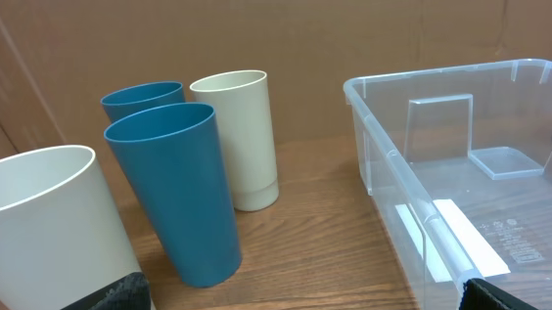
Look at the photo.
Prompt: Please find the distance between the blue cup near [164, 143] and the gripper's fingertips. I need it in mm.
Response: 182 millimeters

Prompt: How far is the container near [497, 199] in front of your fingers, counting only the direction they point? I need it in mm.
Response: 263 millimeters

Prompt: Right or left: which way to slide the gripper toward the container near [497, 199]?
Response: right

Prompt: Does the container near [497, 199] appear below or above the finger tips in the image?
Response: above

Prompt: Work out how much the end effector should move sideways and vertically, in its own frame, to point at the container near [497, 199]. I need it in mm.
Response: right 230 millimeters, then down 122 millimeters

